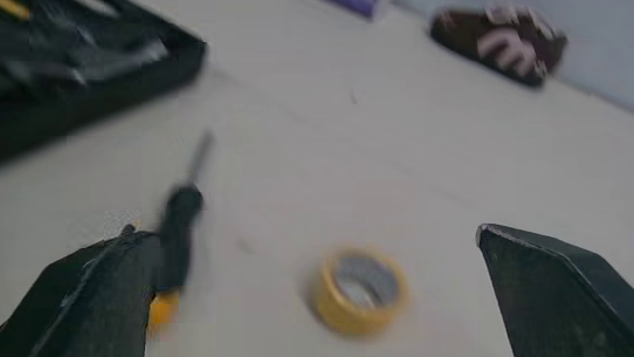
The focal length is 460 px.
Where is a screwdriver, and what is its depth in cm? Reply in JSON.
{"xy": [183, 210], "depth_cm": 21.5}
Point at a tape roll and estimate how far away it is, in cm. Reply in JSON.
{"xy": [363, 288], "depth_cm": 21.2}
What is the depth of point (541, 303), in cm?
7.8
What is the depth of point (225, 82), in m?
0.344
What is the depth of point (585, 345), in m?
0.066
